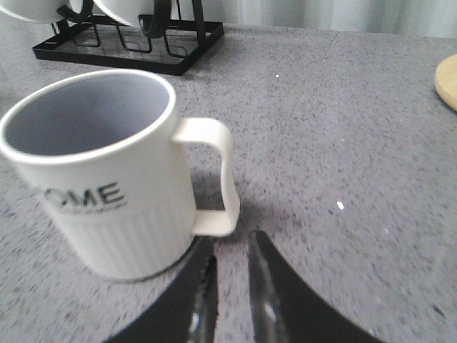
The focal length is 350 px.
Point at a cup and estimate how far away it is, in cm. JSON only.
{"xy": [107, 172], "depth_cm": 14.1}
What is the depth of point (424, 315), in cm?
16.6
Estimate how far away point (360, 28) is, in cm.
46.6
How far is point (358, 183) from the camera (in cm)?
23.8
